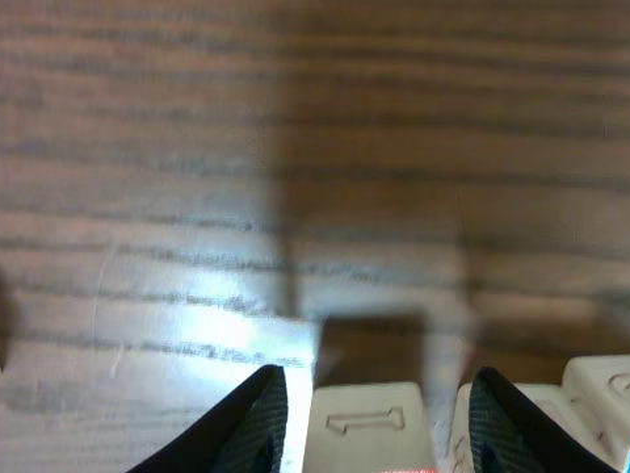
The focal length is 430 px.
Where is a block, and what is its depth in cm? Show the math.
Position in the image: (366, 427)
Edge pixels: (309, 427), (428, 427)
Span in pixels = 428 - 309 = 119 px
Actual span ≈ 2.8 cm
Depth = focal length · actual span / span in pixels = 430 · 2.8 / 119 = 10.1 cm
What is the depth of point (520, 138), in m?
0.099
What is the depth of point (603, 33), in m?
0.093
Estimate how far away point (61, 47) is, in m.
0.087
